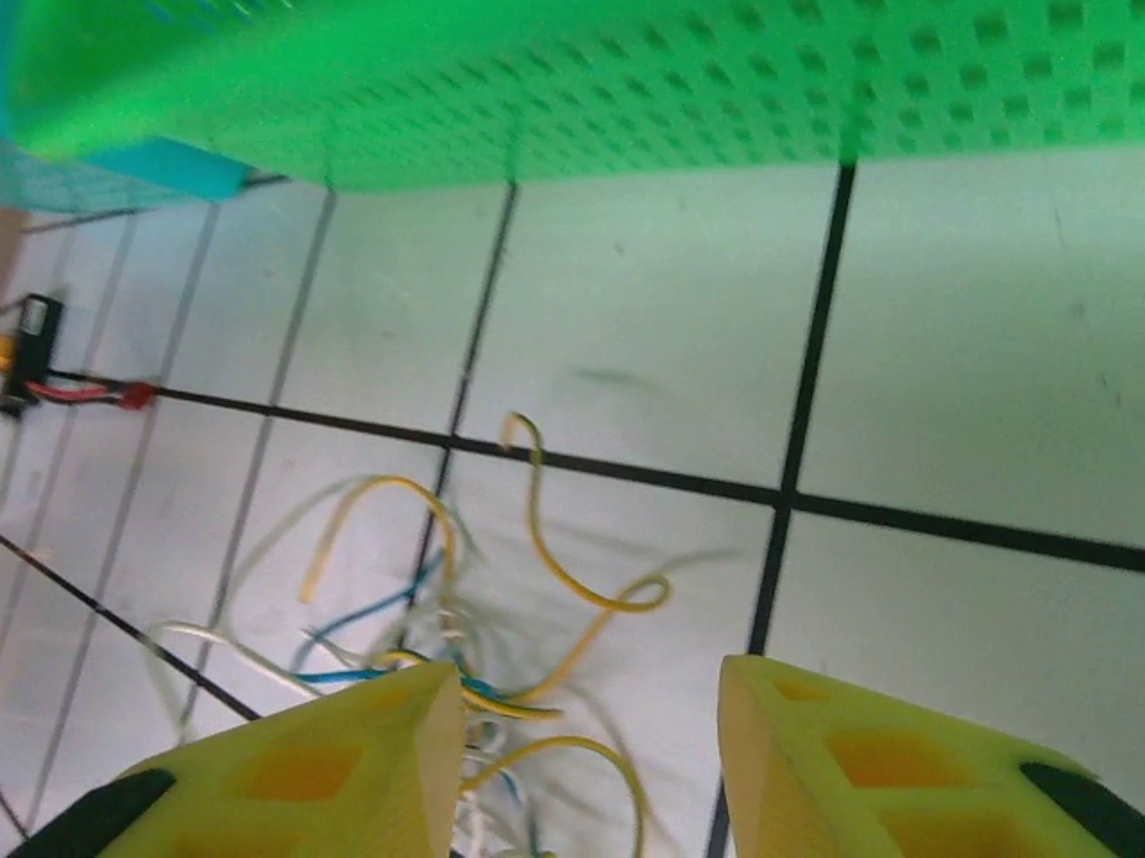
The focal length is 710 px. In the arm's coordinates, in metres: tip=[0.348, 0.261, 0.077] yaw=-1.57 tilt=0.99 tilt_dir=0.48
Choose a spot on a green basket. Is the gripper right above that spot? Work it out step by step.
Green basket: pixel (347, 93)
Spot straight below the gripper: (759, 697)
Error right in the image ≈ -0.049 m
Error up in the image ≈ 0.125 m
Image right, in the arm's axes = (cos(yaw), sin(yaw)) = (cos(-1.57), sin(-1.57)) = (0.001, -1.000)
Image up, in the arm's axes = (-sin(yaw), cos(yaw)) = (1.000, 0.001)
Move = error right × image right + error up × image up = -0.049 × (0.001, -1.000) + 0.125 × (1.000, 0.001) = (0.125, 0.049) m
Goal = tip + move = (0.348, 0.261) + (0.125, 0.049) = (0.473, 0.310) m
Distance to move = √(0.125² + 0.049²) = 0.134 m
Lined up (within 0.02 m)? 0.134 ≥ 0.02, so no
